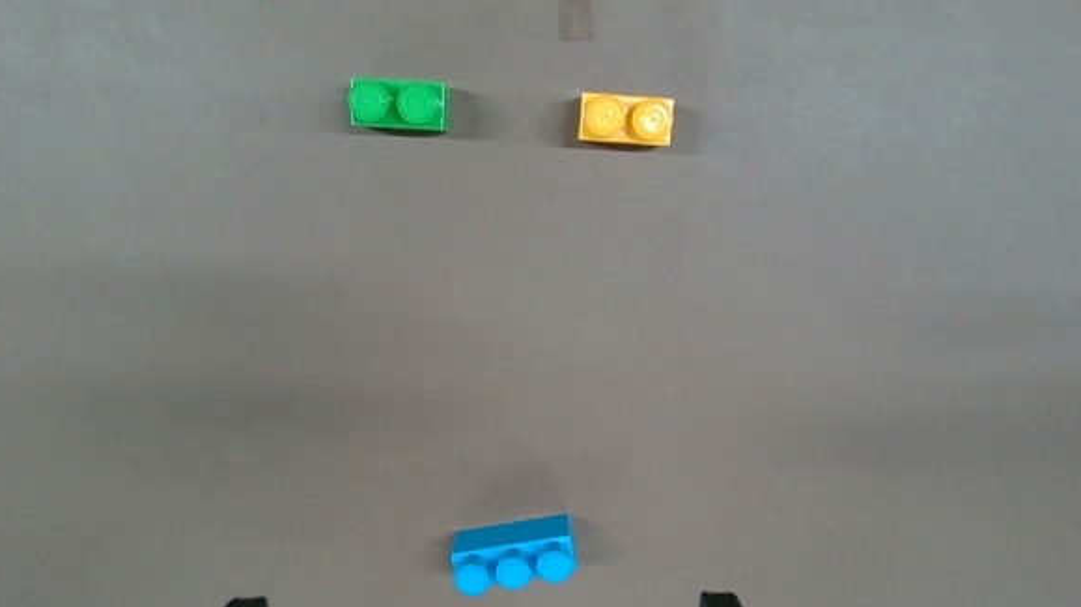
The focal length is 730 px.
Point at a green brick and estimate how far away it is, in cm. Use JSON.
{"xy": [389, 103], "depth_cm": 47.6}
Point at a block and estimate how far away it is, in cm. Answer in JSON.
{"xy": [510, 555], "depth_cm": 55.5}
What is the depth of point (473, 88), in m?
0.516
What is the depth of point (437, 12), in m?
0.504
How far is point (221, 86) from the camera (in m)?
0.514
